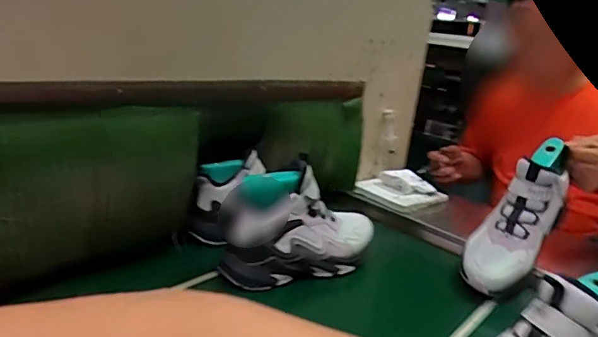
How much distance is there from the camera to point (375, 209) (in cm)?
96.1

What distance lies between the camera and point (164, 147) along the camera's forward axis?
2.086ft

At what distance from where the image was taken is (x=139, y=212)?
65.5cm

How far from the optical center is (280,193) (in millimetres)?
695

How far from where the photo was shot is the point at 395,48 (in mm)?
987

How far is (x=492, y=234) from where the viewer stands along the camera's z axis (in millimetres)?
739

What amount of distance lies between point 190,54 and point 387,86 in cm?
55.8

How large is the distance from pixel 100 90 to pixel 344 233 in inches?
15.99

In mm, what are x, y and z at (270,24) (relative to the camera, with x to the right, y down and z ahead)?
(-41, -207, 674)

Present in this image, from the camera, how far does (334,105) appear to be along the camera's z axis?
866 millimetres

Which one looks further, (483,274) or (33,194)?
(483,274)

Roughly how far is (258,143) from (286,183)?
0.12 metres

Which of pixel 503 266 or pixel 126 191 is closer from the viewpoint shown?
pixel 126 191

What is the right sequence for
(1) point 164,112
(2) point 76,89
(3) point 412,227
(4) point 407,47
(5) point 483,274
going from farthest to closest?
1. (4) point 407,47
2. (3) point 412,227
3. (5) point 483,274
4. (1) point 164,112
5. (2) point 76,89

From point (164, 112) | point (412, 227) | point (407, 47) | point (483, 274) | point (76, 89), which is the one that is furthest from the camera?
point (407, 47)

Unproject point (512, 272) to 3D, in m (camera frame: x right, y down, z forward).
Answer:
(0.319, 0.156, 0.701)

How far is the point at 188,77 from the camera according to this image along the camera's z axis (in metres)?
0.62

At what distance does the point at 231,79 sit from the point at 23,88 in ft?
0.96

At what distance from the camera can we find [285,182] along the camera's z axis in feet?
2.26

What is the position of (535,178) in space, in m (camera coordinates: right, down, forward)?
(0.352, 0.016, 0.699)

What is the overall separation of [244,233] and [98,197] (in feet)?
0.71

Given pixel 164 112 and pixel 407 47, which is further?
pixel 407 47

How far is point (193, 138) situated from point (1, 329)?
0.49 metres
